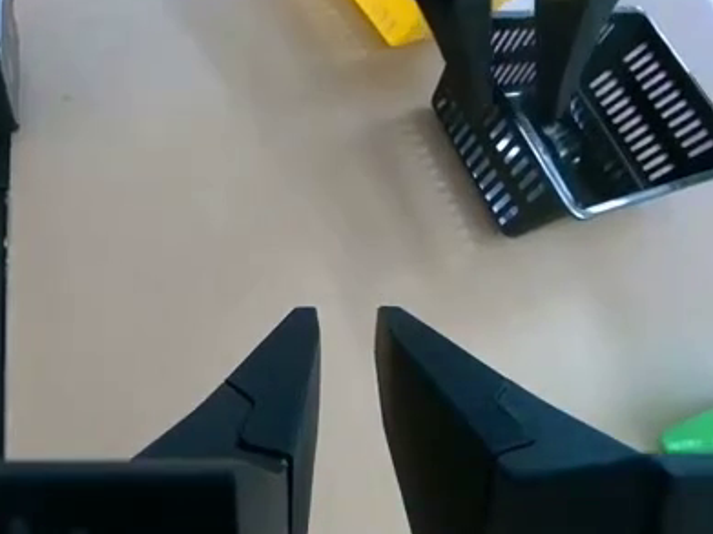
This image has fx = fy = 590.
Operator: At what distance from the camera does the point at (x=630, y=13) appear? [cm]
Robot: 33 centimetres.
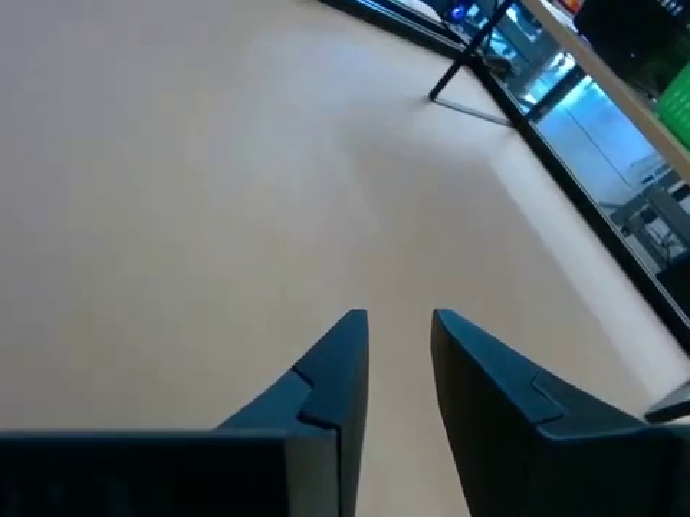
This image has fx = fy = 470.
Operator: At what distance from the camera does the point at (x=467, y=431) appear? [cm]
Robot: 8 centimetres.
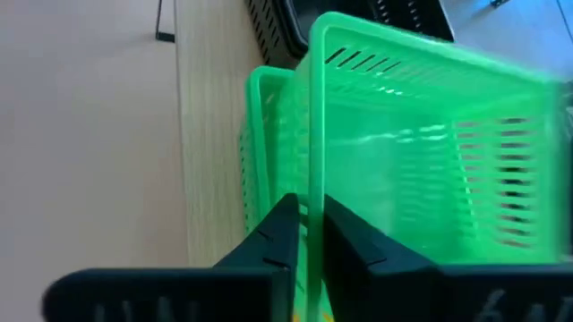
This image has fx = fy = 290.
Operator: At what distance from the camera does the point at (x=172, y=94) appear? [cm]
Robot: 34 centimetres.
